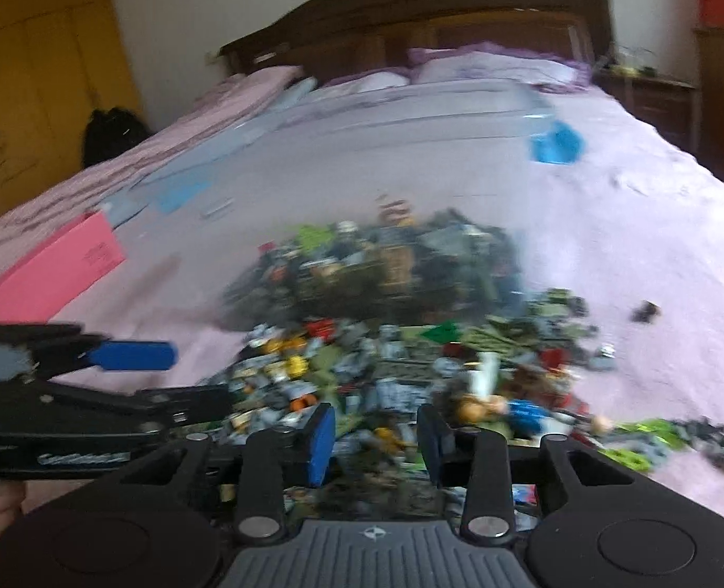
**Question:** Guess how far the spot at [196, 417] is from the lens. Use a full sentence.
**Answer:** The camera sees the spot at [196, 417] at a depth of 6.4 in.

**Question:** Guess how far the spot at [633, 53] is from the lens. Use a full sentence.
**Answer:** The camera sees the spot at [633, 53] at a depth of 45.0 in.

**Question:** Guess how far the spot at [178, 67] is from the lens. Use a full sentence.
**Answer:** The camera sees the spot at [178, 67] at a depth of 82.0 in.

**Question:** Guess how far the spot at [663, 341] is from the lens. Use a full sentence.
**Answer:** The camera sees the spot at [663, 341] at a depth of 7.5 in.

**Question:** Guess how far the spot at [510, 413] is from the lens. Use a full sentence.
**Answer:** The camera sees the spot at [510, 413] at a depth of 6.6 in.

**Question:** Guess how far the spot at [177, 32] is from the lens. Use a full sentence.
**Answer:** The camera sees the spot at [177, 32] at a depth of 75.7 in.

